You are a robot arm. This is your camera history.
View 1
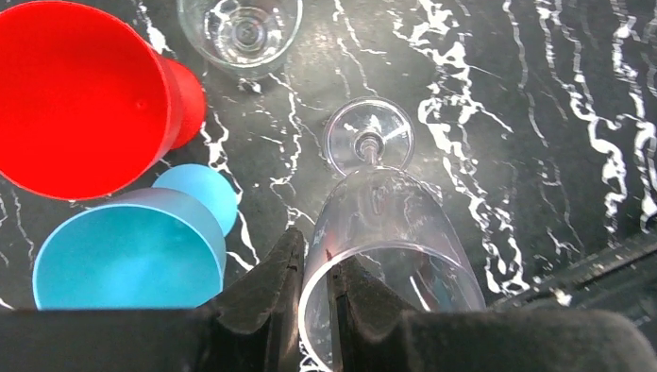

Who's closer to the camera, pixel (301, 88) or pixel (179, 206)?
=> pixel (179, 206)
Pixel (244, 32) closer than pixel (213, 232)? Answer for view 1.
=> no
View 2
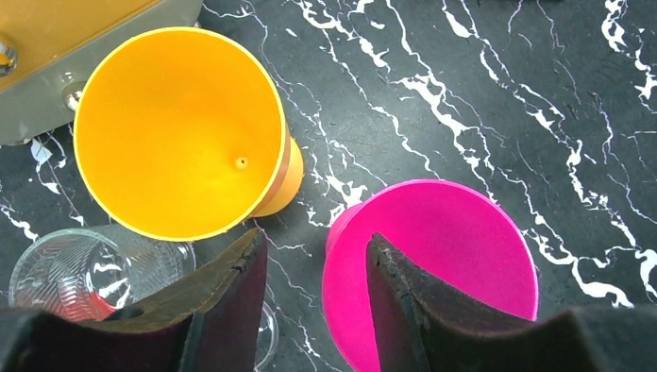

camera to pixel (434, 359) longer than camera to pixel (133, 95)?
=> no
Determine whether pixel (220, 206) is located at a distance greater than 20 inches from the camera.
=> no
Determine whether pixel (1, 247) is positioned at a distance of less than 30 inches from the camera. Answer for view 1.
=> yes
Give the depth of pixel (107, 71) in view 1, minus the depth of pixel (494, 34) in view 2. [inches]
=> -3.5
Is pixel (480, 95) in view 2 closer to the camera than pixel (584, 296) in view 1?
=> yes
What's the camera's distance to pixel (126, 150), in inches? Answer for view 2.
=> 7.1
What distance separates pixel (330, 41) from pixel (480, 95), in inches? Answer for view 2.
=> 5.0
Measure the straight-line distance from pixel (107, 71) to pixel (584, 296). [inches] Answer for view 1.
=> 18.8
